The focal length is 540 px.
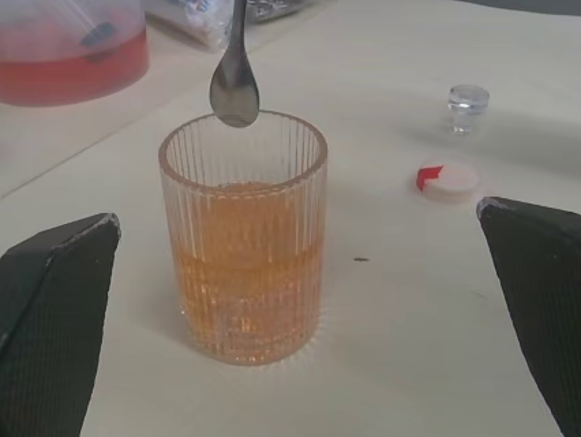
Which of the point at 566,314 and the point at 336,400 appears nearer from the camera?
the point at 566,314

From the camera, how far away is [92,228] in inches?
3.37

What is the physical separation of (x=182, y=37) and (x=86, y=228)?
53.5 centimetres

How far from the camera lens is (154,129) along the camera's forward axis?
1.350 ft

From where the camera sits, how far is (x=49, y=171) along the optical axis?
14.23 inches

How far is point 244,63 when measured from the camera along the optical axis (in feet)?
0.619

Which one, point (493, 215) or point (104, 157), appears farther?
point (104, 157)

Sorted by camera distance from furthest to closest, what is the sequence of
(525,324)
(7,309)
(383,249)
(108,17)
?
1. (108,17)
2. (383,249)
3. (525,324)
4. (7,309)

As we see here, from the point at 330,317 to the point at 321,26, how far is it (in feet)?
1.436

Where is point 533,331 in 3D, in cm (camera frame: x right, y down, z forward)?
(3.8, 1.8, 8.8)

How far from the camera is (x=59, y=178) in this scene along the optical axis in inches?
13.98

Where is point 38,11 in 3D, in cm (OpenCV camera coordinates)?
(-20.1, -16.5, 39.9)

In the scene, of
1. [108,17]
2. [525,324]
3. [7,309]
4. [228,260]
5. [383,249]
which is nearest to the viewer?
[7,309]

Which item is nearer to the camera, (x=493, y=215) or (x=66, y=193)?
(x=493, y=215)

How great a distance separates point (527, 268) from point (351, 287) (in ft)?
0.611

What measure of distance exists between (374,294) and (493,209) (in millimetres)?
176

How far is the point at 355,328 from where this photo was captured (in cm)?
25.2

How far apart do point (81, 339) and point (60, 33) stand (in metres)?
0.409

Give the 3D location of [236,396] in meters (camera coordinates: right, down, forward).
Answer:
(-0.022, 0.072, 0.222)

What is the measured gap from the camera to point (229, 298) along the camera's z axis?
0.222 m

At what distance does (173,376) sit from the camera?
0.752 feet

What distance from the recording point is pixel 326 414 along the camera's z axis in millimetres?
215

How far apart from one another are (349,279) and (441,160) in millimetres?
130
